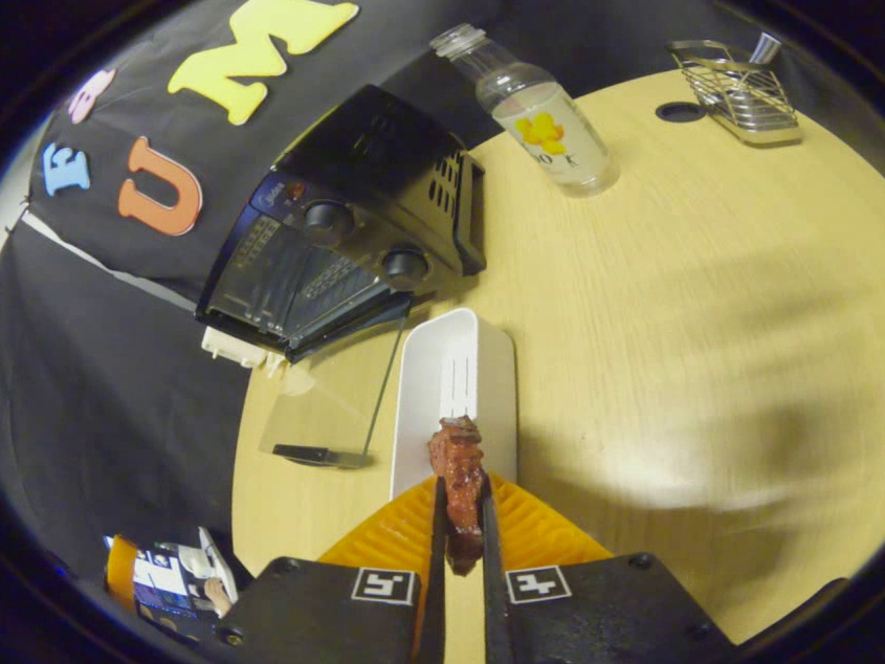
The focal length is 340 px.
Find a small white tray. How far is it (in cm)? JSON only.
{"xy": [457, 368], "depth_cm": 23.9}
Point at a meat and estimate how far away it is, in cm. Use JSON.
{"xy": [461, 485], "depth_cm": 11.5}
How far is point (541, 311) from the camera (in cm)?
22.6
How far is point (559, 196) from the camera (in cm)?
25.7
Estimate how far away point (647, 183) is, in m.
0.196
